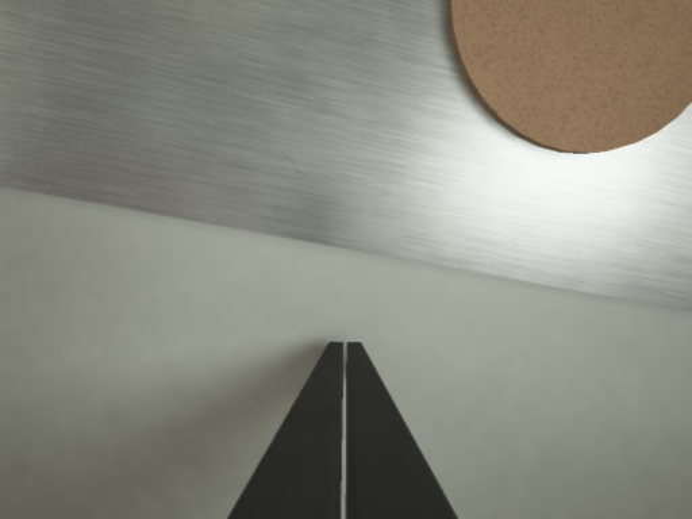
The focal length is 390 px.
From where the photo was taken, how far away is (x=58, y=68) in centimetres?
12.5

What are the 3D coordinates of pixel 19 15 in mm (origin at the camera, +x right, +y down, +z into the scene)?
(-102, -76, 123)

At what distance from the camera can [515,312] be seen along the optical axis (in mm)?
148

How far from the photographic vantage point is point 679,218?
147 mm

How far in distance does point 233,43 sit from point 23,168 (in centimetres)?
7.9

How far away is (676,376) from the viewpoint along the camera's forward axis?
156 mm

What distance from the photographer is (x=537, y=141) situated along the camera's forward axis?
0.445 feet

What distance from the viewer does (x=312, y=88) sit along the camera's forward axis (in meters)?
0.13

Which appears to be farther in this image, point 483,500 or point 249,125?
point 483,500

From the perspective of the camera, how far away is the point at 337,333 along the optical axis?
0.14 m

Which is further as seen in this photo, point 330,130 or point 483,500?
point 483,500

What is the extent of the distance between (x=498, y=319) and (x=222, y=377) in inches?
4.07

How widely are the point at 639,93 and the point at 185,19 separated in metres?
0.15

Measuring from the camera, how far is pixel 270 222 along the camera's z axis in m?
0.14

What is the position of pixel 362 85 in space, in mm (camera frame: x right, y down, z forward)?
(6, -59, 133)

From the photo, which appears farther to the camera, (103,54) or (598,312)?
(598,312)

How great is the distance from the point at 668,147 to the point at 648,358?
3.15 inches
